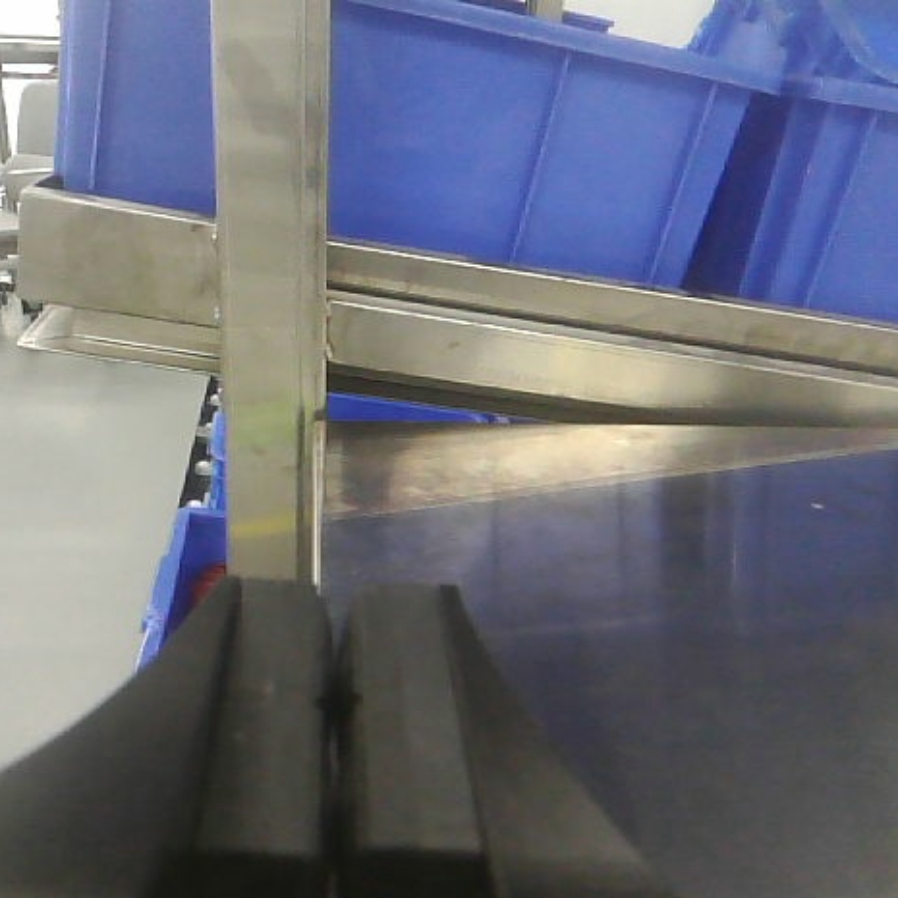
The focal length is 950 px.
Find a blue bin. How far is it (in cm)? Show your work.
Location: (827, 221)
Endpoints: (817, 308), (854, 83)
Size in the image = √((854 - 817)² + (308 - 83)²) = 228 px
Actual size ≈ 14.7 cm
Distance from the camera = focal length · actual size / size in the image = 950 · 14.7 / 228 = 61.2 cm
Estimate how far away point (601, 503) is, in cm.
49.0
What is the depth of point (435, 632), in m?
0.10
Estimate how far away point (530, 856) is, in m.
0.07
